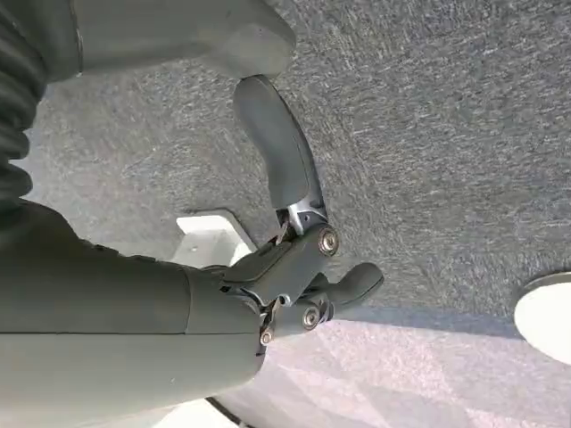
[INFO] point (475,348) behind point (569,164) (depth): 50.3 cm.
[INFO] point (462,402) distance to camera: 140.3 cm.
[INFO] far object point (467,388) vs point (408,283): Point (467,388).
